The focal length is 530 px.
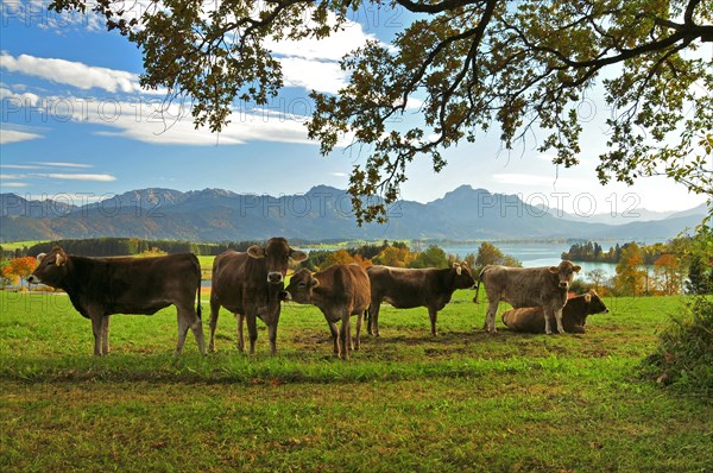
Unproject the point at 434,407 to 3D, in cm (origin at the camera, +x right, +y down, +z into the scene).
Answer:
(113, 247, 762)

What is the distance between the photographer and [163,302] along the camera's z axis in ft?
40.5

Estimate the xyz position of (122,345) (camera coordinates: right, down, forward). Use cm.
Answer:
(-651, 303, 1468)

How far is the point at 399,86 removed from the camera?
13227mm

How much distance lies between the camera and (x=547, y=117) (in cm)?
1605

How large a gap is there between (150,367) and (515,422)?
21.8 feet

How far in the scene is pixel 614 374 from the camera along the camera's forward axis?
9.59 metres

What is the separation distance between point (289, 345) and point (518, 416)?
918 cm

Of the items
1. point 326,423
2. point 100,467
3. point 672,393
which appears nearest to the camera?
point 100,467

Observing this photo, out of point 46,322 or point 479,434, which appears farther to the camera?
point 46,322

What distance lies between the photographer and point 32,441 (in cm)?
622

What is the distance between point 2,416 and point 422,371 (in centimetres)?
673

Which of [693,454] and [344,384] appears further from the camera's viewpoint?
[344,384]

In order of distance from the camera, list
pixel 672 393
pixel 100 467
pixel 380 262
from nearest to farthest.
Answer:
pixel 100 467
pixel 672 393
pixel 380 262

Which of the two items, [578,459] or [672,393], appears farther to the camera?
[672,393]

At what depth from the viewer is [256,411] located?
23.7 feet

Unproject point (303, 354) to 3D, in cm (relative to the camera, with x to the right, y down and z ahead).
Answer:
(-126, 283, 1260)

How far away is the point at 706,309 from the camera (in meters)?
9.85

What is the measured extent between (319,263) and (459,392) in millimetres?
68040

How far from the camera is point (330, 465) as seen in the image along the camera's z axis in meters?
5.55

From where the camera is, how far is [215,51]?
1208 cm

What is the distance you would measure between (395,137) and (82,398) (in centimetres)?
867

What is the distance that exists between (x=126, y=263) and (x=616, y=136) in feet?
47.3
